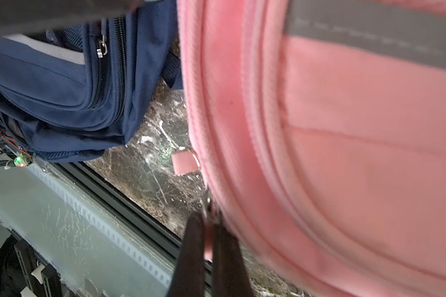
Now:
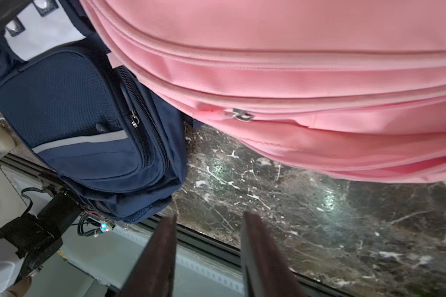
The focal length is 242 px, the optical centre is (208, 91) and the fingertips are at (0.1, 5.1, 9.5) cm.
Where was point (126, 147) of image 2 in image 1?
[77, 75]
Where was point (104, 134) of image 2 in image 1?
[53, 46]
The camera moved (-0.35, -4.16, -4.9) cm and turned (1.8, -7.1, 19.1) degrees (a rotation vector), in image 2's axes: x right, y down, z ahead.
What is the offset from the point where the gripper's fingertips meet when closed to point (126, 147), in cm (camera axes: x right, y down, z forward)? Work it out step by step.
In image 1: (77, 75)
Lens distortion: small, but non-square pixels can throw off triangulation
Estimated depth ≈ 26.6 cm
Right of the camera ≈ -9.0 cm
Down from the camera ≈ 5.7 cm
Offset = (right, down, depth) - fingertips = (-9.0, 5.7, 26.6) - (0.1, 5.1, 9.5) = (-9.1, 0.6, 17.1) cm
Between the fingers? no
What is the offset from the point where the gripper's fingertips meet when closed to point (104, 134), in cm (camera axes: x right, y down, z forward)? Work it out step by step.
In image 1: (53, 46)
Lens distortion: small, but non-square pixels can throw off triangulation
Estimated depth ≈ 27.4 cm
Right of the camera ≈ -11.8 cm
Down from the camera ≈ 4.6 cm
Offset = (right, down, depth) - fingertips = (-11.8, 4.6, 27.4) - (0.1, 5.1, 9.5) = (-11.9, -0.5, 17.9) cm
Between the fingers? no
